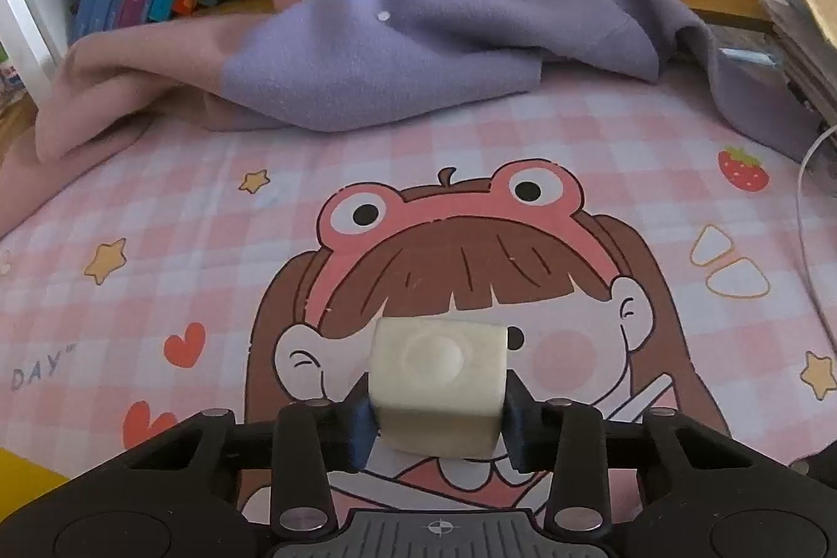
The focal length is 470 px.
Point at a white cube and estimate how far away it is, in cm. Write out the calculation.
Position in the image: (437, 378)
Edges: (368, 382), (504, 393)
Apparent span = √((504 − 368)² + (393 − 382)²) = 136 px
Physical span ≈ 3.7 cm
Distance from the camera = focal length × physical span / apparent span = 470 × 3.7 / 136 = 12.8 cm
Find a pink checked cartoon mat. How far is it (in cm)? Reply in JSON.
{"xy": [202, 186], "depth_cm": 26.2}
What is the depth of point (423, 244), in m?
0.22
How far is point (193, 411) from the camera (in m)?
0.18
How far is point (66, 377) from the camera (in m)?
0.19
